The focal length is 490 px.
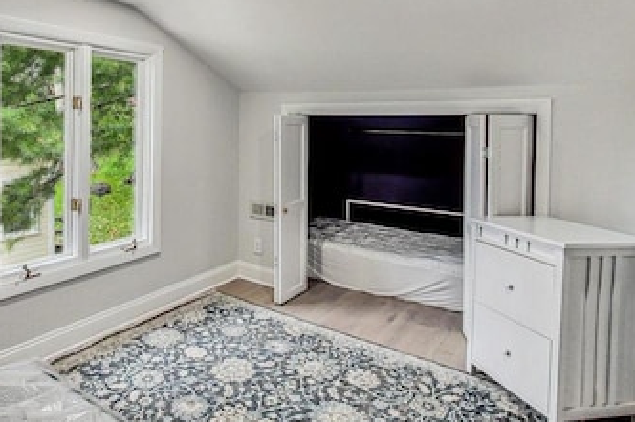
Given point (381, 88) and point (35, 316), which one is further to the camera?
point (381, 88)

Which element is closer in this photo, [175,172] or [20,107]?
[20,107]

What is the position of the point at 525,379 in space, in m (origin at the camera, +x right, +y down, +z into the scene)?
(0.96, 0.79, 2.75)

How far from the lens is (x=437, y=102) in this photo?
3.64 metres

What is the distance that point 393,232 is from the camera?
4.49m

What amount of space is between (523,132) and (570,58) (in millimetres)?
530

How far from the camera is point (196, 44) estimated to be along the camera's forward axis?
3.53 meters

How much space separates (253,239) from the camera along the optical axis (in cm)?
443

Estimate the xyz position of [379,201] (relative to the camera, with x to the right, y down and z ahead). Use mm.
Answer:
(504, -122, 4594)

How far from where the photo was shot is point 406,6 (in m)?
2.73

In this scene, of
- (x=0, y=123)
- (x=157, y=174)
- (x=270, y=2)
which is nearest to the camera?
(x=0, y=123)

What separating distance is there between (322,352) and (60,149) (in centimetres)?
207

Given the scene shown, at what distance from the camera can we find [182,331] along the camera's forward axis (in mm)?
3319

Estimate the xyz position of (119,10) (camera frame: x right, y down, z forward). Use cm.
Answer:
(-135, -137, 298)

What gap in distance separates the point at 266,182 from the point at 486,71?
195 cm

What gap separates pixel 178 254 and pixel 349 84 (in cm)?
189

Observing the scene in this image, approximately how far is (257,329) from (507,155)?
1.98 m

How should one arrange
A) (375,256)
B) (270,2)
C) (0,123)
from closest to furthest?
(0,123), (270,2), (375,256)

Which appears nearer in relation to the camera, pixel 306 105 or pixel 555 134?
pixel 555 134

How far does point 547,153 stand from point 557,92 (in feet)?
1.26

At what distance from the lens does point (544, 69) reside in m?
3.15

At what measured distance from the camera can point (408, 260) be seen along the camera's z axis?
400 cm

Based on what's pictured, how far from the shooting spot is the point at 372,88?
377 cm
